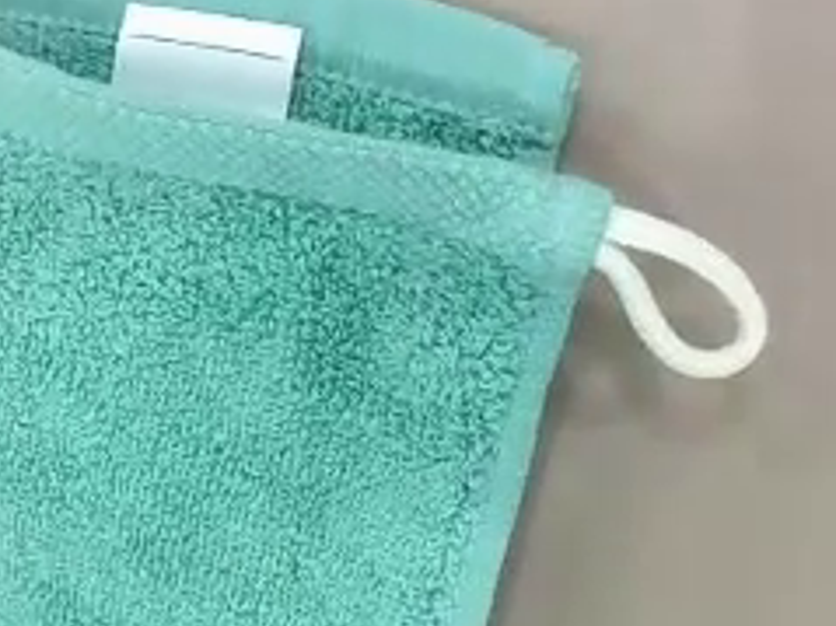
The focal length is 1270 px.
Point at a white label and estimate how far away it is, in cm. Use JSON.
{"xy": [208, 57], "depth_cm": 20.8}
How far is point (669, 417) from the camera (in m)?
0.212
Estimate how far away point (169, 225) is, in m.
0.210
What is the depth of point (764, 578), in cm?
21.7
